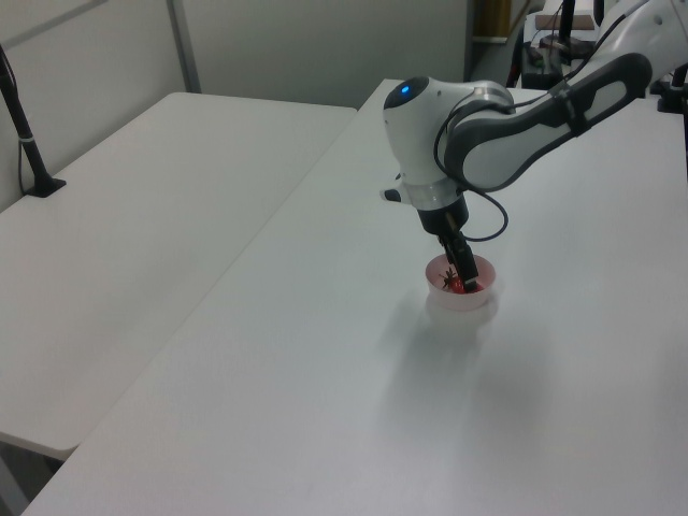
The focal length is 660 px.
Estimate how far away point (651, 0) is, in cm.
76.5
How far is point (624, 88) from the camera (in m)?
0.77
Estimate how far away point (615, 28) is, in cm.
78.0
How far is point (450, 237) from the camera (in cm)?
99.9
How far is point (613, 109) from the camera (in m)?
0.78
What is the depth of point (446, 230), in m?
0.99
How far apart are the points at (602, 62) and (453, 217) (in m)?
0.30
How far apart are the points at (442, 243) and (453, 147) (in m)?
0.23
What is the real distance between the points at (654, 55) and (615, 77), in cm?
5.5
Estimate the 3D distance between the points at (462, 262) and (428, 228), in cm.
7.4
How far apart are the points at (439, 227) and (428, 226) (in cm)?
1.8
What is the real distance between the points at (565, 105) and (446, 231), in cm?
28.0
